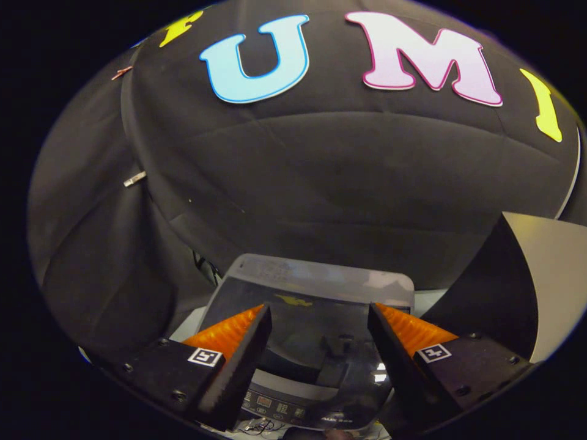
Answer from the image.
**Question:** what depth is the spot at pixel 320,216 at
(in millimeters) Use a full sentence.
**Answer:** Relative to the camera, the spot at pixel 320,216 sits at a depth of 590 mm.

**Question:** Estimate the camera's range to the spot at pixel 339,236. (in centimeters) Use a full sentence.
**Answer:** The estimated depth of the spot at pixel 339,236 from the camera is 62.2 cm.

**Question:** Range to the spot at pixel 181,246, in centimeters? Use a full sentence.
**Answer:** Seen from the camera, the spot at pixel 181,246 lies at a depth of 98.2 cm.

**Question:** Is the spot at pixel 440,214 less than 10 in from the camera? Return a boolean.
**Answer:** False

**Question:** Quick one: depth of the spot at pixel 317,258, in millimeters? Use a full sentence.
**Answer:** The range from the camera to the spot at pixel 317,258 is 731 mm.

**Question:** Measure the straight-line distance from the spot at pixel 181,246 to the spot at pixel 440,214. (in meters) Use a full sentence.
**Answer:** The distance from the spot at pixel 181,246 to the spot at pixel 440,214 is 1.175 m.

